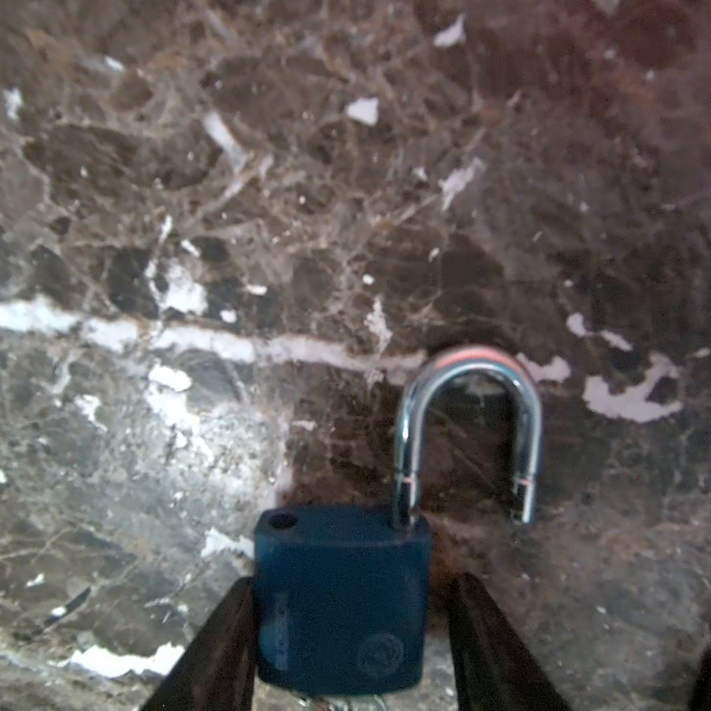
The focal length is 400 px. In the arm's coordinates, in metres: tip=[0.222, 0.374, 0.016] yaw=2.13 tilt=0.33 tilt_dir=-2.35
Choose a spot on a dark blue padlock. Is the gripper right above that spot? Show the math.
Dark blue padlock: pixel (336, 615)
Going straight down, the gripper lands at: (346, 596)
Offset right in the image: about -0.001 m
Offset up in the image: about 0.006 m (measured parallel to the ground, though from here the point appears below the landing spot)
Image right, in the arm's axes = (cos(yaw), sin(yaw)) = (cos(2.13), sin(2.13)) = (-0.531, 0.848)
Image up, in the arm's axes = (-sin(yaw), cos(yaw)) = (-0.848, -0.531)
Move = offset right * image right + offset up * image up = -0.001 * (-0.531, 0.848) + 0.006 * (-0.848, -0.531) = (-0.005, -0.004) m
Target = tip + move = (0.222, 0.374) + (-0.005, -0.004) = (0.217, 0.370) m
Length of the move = sqrt((-0.005)^2 + (-0.004)^2) = 0.006 m
Lined up (within 0.02 m)? 0.006 < 0.02, so yes
